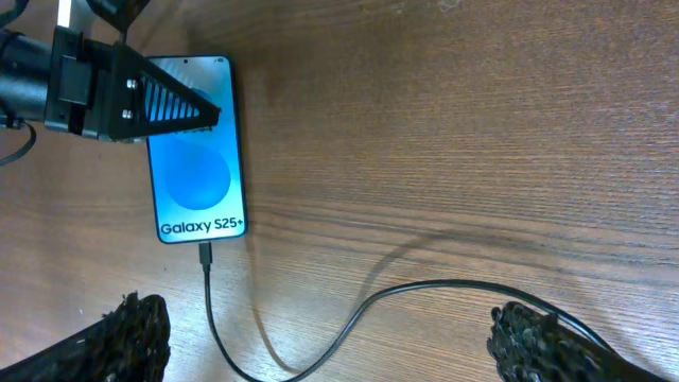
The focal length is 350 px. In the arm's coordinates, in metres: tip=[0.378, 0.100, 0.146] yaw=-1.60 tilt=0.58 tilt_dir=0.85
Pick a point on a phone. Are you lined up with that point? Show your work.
Phone: at (194, 157)
Where the gripper would land: (440, 227)
Offset right in the picture ≈ -0.204 m
Offset up in the picture ≈ 0.048 m
Picture right, in the arm's axes = (cos(yaw), sin(yaw)) = (cos(-1.60), sin(-1.60)) = (-0.029, -1.000)
Picture up, in the arm's axes = (-sin(yaw), cos(yaw)) = (1.000, -0.029)
Move = offset right × picture right + offset up × picture up = -0.204 × (-0.029, -1.000) + 0.048 × (1.000, -0.029) = (0.054, 0.203) m
Target = tip + move = (0.378, 0.100) + (0.054, 0.203) = (0.432, 0.303) m
Distance to move = √(0.054² + 0.203²) = 0.210 m
Lined up (within 0.02 m)? 0.210 ≥ 0.02, so no
